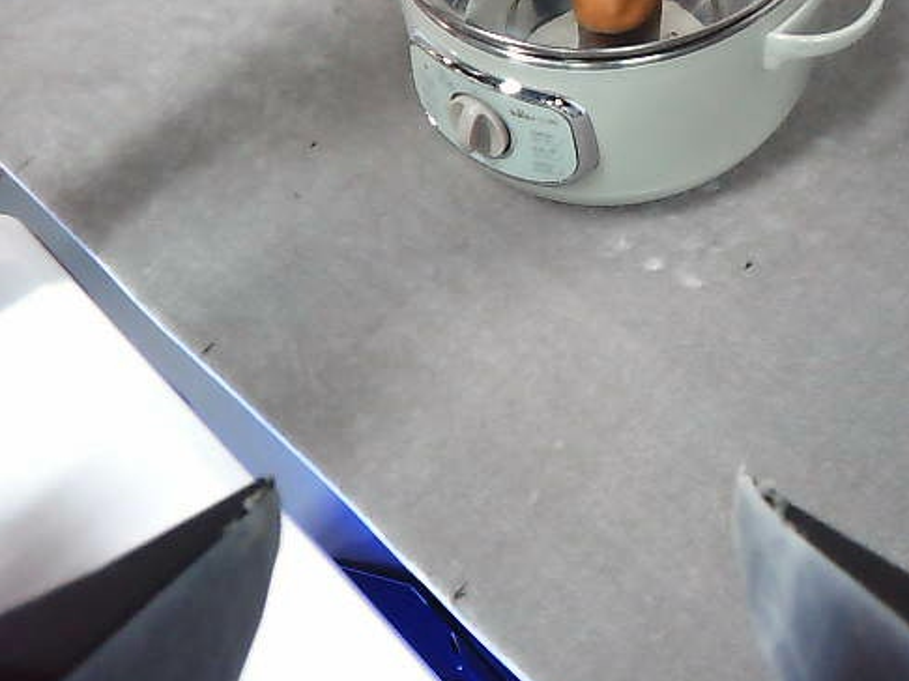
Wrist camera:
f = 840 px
Which side of the pot @ <657, 115> would you tap to send it toward the middle of the picture, right or left?
(A) left (B) right
(B)
Which side should I shove the pot @ <657, 115> from, left or right, so it slides out of the frame across the closer side edge?
(A) right (B) left
(B)
